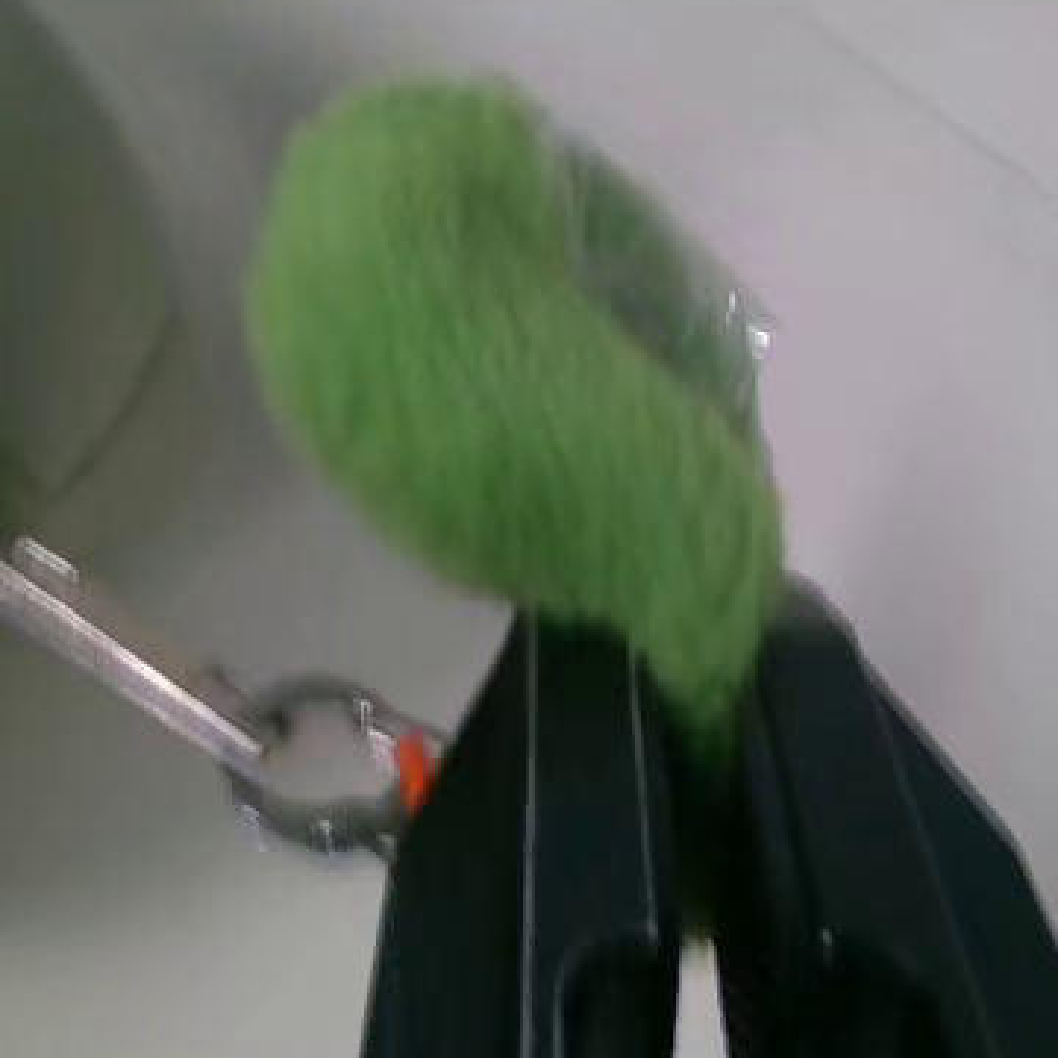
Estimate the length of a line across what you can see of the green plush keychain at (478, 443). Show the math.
Real size ~ 2.0 cm
Opposite edges: (369, 516), (636, 339)
Apparent size = sqrt((636 - 369)**2 + (516 - 339)**2) = 320 px
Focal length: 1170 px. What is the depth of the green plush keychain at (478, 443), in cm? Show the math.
Distance = focal length * real size / apparent size = 1170 * 2.0 / 320 = 7.3 cm
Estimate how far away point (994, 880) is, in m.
0.06
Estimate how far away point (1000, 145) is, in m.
0.27
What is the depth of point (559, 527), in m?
0.07
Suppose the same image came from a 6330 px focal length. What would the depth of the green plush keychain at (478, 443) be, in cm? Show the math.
Distance = focal length * real size / apparent size = 6330 * 2.0 / 320 = 39.6 cm
